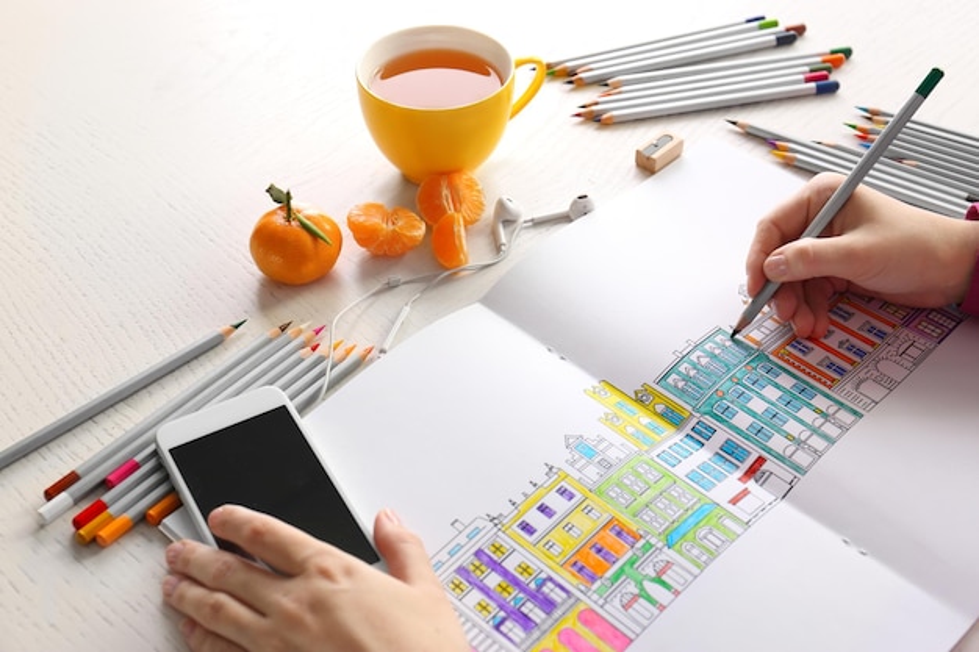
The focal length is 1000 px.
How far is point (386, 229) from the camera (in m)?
0.815
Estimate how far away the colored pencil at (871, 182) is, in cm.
84.6
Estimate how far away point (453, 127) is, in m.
0.837
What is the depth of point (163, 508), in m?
0.629
